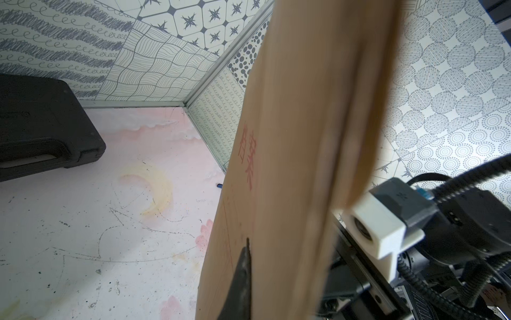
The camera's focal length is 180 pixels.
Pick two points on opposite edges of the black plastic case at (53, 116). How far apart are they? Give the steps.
Real span ≈ 19.9 cm
Endpoints: (53, 78), (53, 169)
Span in the image = 169 - 78 = 91 px
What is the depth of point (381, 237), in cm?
11.5
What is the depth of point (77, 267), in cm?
33.5
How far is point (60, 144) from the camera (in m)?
0.361
